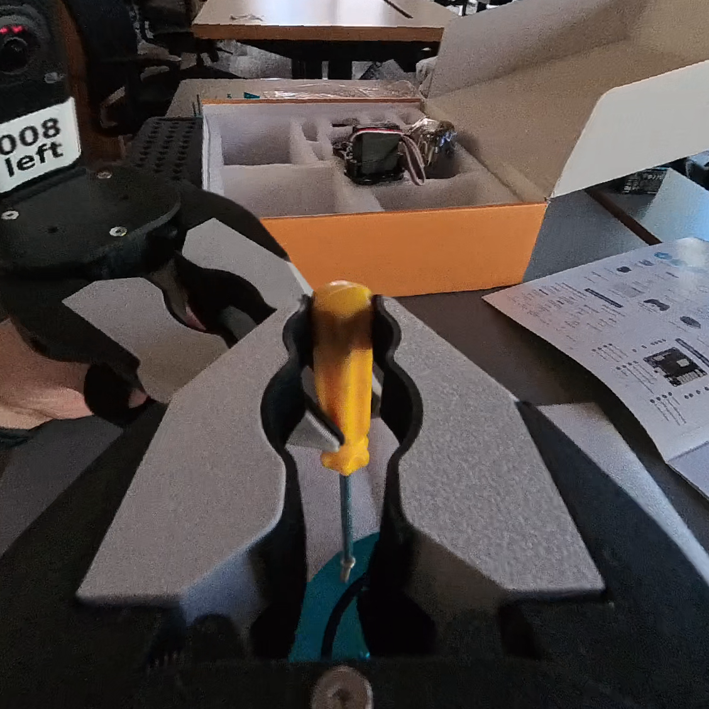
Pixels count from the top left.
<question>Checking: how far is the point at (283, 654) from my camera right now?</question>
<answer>about 9.0 inches</answer>
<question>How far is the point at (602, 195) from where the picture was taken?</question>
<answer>about 25.9 inches</answer>
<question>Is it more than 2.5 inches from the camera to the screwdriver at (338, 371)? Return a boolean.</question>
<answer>true</answer>
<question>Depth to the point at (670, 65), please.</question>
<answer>about 23.3 inches</answer>
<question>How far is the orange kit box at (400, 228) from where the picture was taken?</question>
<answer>about 16.1 inches</answer>
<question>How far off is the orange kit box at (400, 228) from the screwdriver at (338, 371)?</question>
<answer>about 11.6 inches</answer>
